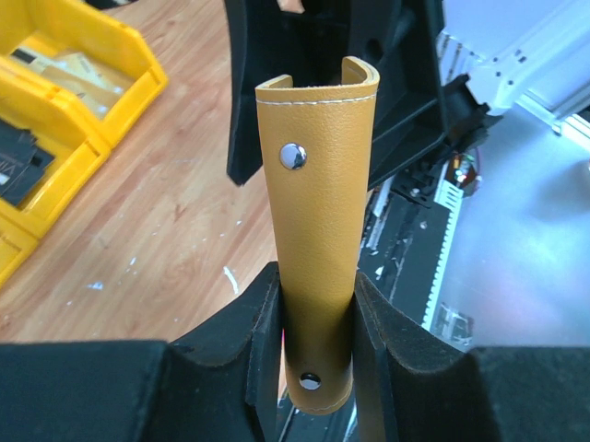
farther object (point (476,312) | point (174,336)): Point (476,312).
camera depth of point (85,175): 426 millimeters.
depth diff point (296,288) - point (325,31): -79 millimeters.
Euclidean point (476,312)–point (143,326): 429 millimeters.
